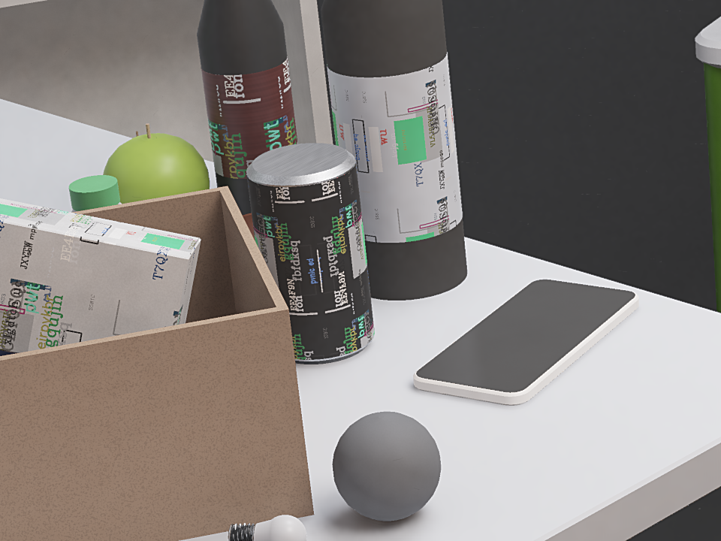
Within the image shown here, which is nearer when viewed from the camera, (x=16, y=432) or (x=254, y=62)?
(x=16, y=432)

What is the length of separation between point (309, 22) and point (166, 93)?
0.297 meters

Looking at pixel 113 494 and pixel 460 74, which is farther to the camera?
pixel 460 74

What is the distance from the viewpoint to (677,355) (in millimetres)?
1461

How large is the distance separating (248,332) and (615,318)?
1.021 ft

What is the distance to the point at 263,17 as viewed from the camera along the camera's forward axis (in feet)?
5.496

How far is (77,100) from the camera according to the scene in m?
2.839

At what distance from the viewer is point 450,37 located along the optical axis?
433.1cm

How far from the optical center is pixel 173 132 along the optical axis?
2880 millimetres

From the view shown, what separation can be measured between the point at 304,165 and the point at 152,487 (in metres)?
0.261

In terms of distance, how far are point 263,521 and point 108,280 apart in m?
0.152

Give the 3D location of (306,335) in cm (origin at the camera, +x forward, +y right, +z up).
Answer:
(149.3, -3.2, -3.9)

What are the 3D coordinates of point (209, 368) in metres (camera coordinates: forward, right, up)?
(1.280, -0.078, -0.051)

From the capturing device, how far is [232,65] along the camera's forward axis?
1676 millimetres

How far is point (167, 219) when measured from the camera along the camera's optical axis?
1454 mm

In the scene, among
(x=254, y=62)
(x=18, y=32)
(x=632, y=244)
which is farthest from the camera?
(x=632, y=244)

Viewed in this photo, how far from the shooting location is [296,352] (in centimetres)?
150.0
